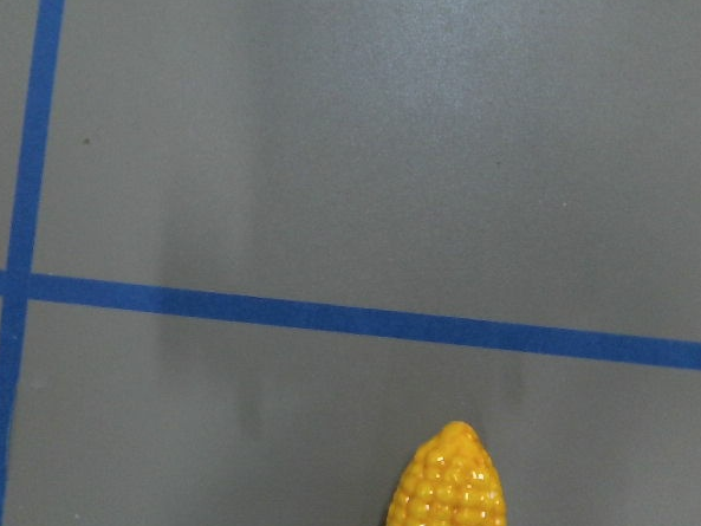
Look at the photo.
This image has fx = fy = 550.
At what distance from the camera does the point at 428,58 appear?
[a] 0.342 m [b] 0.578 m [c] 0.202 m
c
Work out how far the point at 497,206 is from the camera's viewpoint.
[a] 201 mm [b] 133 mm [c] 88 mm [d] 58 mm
a
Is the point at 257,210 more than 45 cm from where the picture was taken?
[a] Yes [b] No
b
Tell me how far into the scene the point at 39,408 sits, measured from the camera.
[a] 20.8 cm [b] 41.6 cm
a
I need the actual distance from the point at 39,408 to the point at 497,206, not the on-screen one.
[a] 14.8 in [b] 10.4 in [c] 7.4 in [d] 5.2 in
c
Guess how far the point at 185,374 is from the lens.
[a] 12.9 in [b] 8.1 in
b
